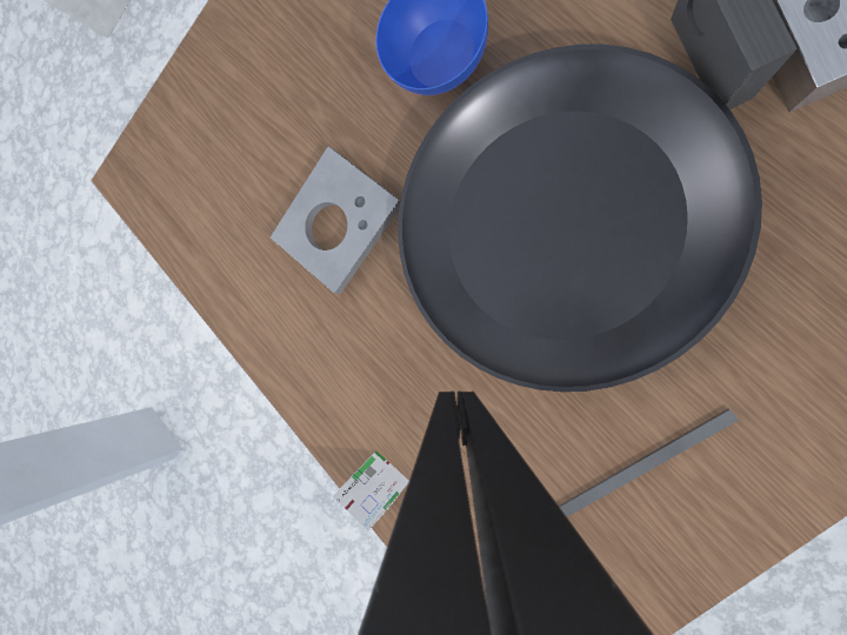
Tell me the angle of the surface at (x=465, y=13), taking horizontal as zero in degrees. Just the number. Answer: 49
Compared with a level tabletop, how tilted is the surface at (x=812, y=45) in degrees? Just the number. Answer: 0
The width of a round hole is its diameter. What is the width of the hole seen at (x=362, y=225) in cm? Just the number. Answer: 1.0
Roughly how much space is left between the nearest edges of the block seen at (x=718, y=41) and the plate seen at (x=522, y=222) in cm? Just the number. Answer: 0.5
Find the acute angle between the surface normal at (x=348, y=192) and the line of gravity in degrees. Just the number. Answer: 0
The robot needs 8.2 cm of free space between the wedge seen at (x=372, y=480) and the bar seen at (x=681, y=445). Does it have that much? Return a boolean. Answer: True
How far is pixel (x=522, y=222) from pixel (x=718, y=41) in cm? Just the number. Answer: 17.1
